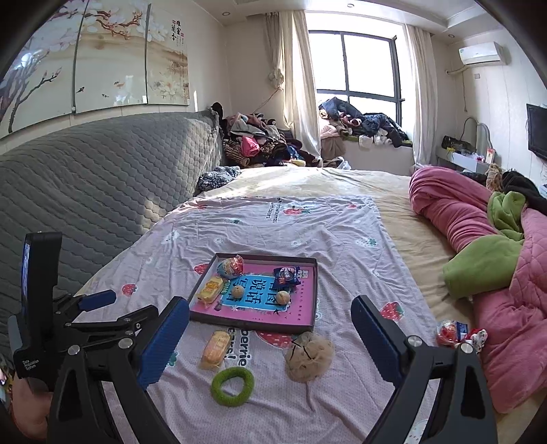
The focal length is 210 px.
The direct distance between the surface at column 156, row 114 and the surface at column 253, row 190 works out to 35.0 inches.
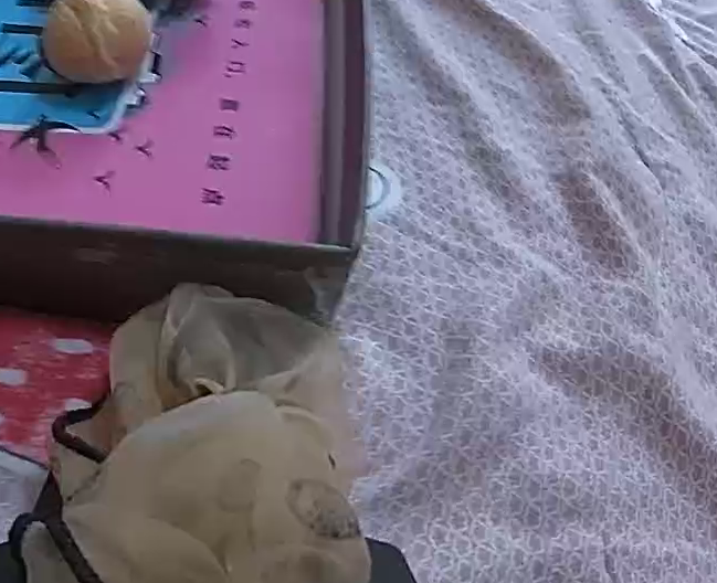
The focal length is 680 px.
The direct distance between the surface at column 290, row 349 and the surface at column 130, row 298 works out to 1.5 inches.
